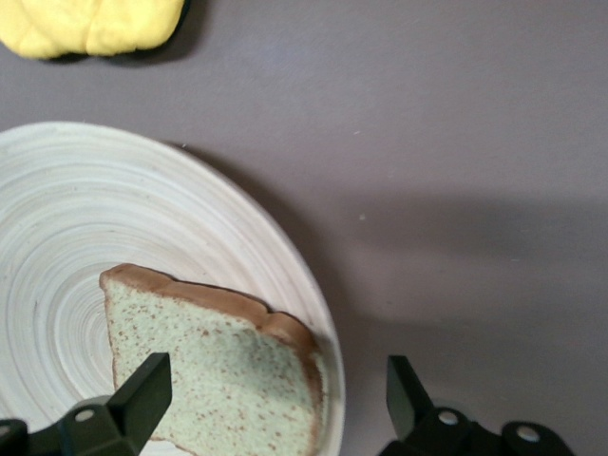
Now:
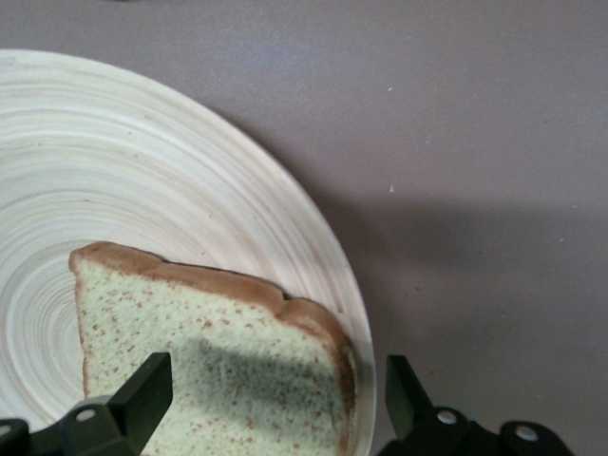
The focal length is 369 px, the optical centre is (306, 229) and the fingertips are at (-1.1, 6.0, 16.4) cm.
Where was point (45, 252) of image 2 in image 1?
[82, 271]
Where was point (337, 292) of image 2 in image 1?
[307, 308]
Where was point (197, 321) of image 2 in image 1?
[197, 330]
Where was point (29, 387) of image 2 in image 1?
[73, 380]
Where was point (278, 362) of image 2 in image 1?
[259, 365]
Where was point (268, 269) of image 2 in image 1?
[255, 287]
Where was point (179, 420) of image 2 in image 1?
[187, 410]
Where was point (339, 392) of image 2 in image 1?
[308, 391]
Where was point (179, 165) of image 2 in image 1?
[181, 205]
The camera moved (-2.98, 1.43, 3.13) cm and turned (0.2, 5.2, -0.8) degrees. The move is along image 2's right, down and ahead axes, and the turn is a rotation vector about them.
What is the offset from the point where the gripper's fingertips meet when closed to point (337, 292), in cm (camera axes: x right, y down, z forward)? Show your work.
Match in image 1: (307, 308)
Lens distortion: small
Corrected for the turn = (307, 308) rotated by (-0.2, -5.2, 0.8) degrees = (272, 309)
Shift in x = 272 - 337 = -65 px
Pixels from centre = 272 - 306 = -34 px
Depth = (focal length * move right - pixels from centre * move ahead) / shift = (369 * (-2.98) - (-34) * 3.13) / (-65) = (-1099.62 - (-106.42)) / (-65) = -993.2 / (-65) = 15.3 cm
Right of the camera = (x - centre x) * depth / focal length = (337 - 306) * 15.3 / 369 = 1.3 cm
Down from the camera = (y - centre y) * depth / focal length = (292 - 229) * 15.3 / 369 = 2.6 cm
From the fingertips = (right, down, depth) - fingertips = (1.3, 2.6, 15.3) - (-1.1, 6.0, 16.4) = (2.4, -3.4, -1.1) cm
Between the fingers? no
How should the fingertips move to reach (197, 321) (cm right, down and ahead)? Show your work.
Match in image 1: (197, 330)
Lens distortion: small
Corrected for the turn = (197, 330) rotated by (-0.2, -5.2, 0.8) degrees = (158, 333)
Shift in x = 158 - 197 = -39 px
Pixels from centre = 158 - 306 = -148 px
Depth = (focal length * move right - pixels from centre * move ahead) / shift = (369 * (-2.98) - (-148) * 3.13) / (-39) = (-1099.62 - (-463.24)) / (-39) = -636.38 / (-39) = 16.3 cm
Right of the camera = (x - centre x) * depth / focal length = (197 - 306) * 16.3 / 369 = -4.8 cm
Down from the camera = (y - centre y) * depth / focal length = (321 - 229) * 16.3 / 369 = 4.1 cm
From the fingertips = (right, down, depth) - fingertips = (-4.8, 4.1, 16.3) - (-1.1, 6.0, 16.4) = (-3.7, -1.9, -0.1) cm
Between the fingers? no
